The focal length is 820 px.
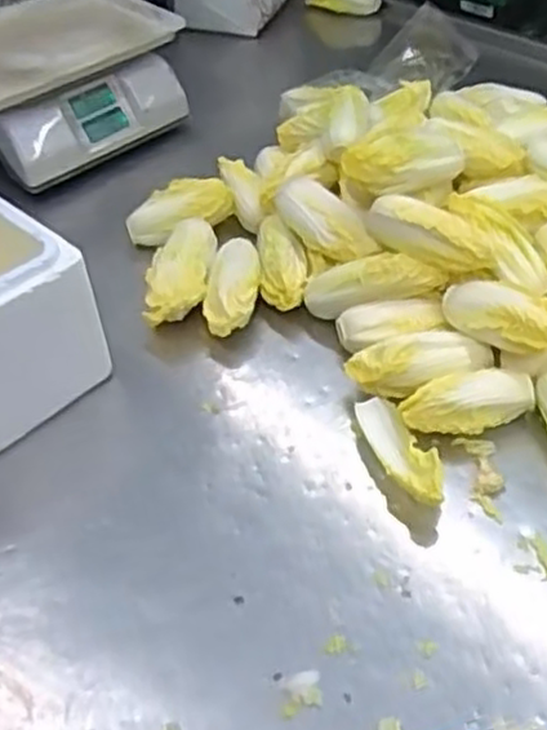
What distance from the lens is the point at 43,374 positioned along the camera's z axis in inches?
27.90

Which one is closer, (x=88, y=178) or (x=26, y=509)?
(x=26, y=509)

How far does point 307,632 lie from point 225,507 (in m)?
0.126

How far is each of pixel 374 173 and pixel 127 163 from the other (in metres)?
0.414

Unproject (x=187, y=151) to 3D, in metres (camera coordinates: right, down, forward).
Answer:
(-0.109, -0.276, 1.058)

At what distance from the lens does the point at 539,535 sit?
24.25 inches

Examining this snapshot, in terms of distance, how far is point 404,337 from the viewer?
72.0 cm

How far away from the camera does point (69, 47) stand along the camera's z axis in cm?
98.5

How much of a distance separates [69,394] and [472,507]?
35.7cm

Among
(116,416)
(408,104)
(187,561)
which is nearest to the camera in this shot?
(187,561)

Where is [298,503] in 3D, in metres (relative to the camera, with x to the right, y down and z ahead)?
(0.021, 0.107, 0.662)

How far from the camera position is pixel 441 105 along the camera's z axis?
3.026 ft

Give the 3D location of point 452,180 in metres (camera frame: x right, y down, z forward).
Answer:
(0.177, -0.183, 0.793)

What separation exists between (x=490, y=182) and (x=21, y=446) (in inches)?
19.79

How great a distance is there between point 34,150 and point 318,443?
1.627 ft

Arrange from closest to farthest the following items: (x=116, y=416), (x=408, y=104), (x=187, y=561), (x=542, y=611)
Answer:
(x=542, y=611), (x=187, y=561), (x=116, y=416), (x=408, y=104)

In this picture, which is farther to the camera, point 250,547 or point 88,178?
point 88,178

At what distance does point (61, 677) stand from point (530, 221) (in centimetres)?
55.0

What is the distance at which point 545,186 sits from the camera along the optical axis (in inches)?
30.81

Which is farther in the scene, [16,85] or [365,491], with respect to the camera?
[16,85]

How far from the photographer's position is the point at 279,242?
2.665ft

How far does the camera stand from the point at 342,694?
0.557m

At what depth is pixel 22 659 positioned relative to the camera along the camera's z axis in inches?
23.21
